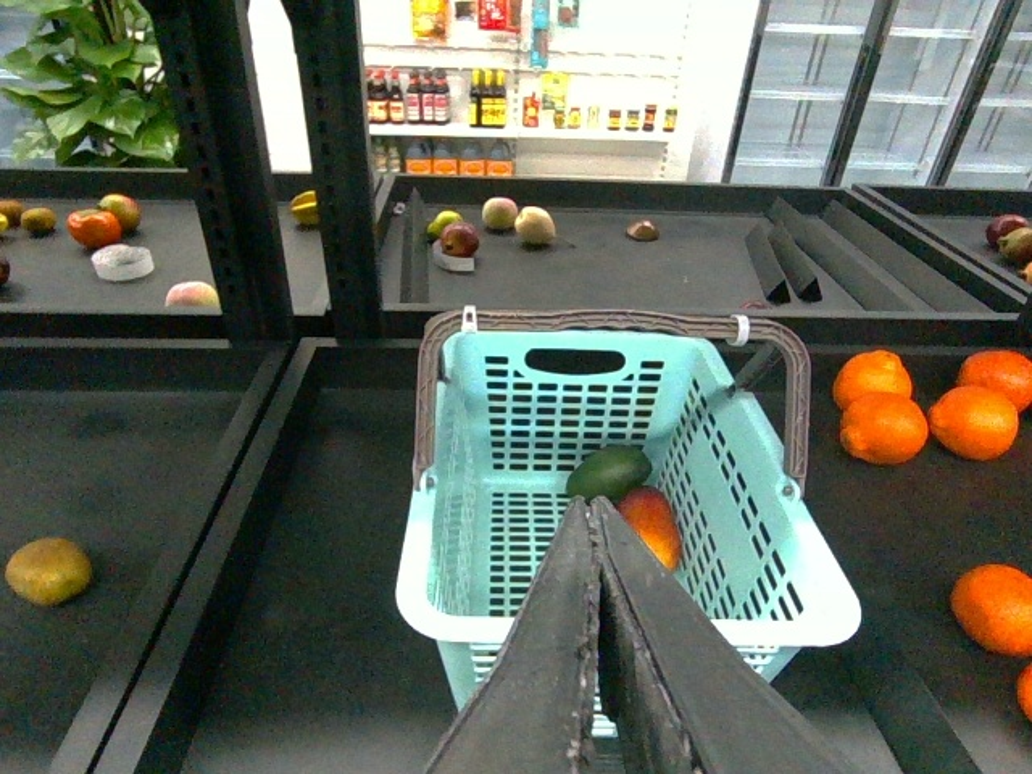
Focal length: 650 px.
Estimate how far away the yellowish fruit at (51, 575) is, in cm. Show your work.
Physical size ≈ 6.5 cm
Endpoints: (34, 541), (64, 602)
Size in pixels = √((64 - 34)² + (602 - 541)²) = 68 px
Distance = focal length × physical size / size in pixels = 650 × 6.5 / 68 = 62.1 cm
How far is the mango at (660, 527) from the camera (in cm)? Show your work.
Physical size ≈ 7.8 cm
Endpoints: (631, 492), (681, 552)
Size in pixels = √((681 - 631)² + (552 - 492)²) = 78 px
Distance = focal length × physical size / size in pixels = 650 × 7.8 / 78 = 65.0 cm
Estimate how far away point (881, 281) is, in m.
1.251
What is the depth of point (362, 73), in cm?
76.1
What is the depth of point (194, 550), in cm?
59.4
